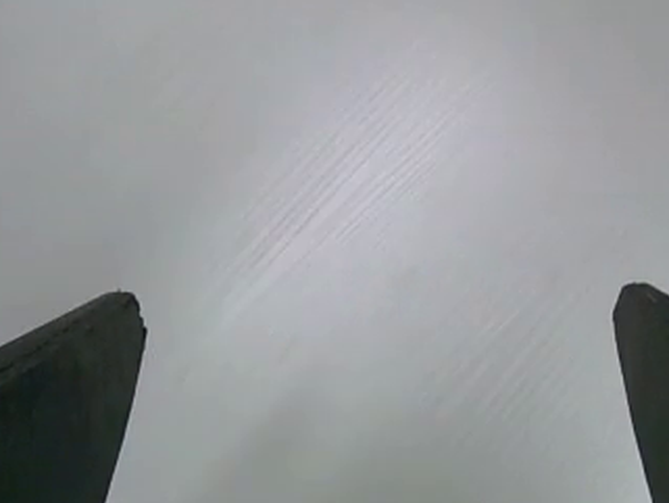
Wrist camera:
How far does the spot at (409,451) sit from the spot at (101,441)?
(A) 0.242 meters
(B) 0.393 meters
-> A
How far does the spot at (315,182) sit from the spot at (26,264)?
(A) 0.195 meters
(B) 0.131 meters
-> B
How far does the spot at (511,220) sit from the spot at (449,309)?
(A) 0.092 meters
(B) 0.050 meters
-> B
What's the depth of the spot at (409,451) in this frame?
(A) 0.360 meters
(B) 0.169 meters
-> A
